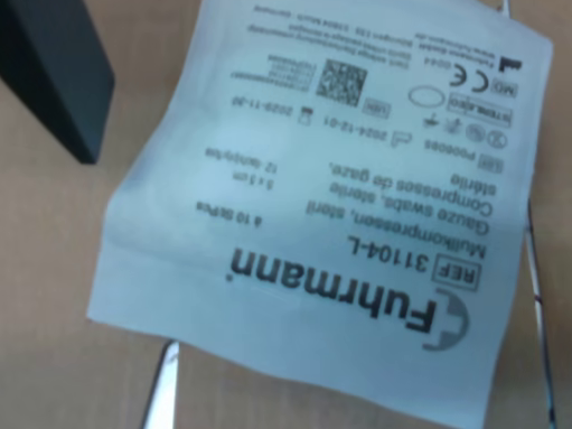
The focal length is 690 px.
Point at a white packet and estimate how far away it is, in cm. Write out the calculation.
Pixel: (316, 217)
Edge pixels: (163, 120), (523, 223)
Size in the image = sqrt((523 - 163)^2 + (223 - 120)^2) = 374 px
True size ≈ 6.8 cm
Depth = focal length * true size / size in the image = 690 * 6.8 / 374 = 12.5 cm
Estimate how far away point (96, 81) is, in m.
0.115
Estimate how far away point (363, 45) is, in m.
0.131
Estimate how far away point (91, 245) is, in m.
0.152
